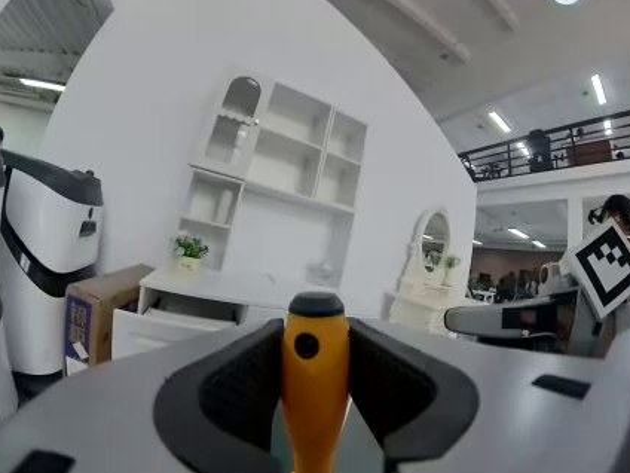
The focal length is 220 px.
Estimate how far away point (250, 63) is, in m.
1.379
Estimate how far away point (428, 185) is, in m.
2.013
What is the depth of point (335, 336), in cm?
9.0
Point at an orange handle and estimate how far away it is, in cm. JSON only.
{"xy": [315, 341], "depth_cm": 8.9}
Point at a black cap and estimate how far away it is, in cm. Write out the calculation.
Location: (309, 304)
Opposite edges: (290, 304), (342, 304)
Span in pixels = 342 − 290 = 52 px
Real span ≈ 2.3 cm
Distance = focal length × real span ÷ span in pixels = 220 × 2.3 ÷ 52 = 9.7 cm
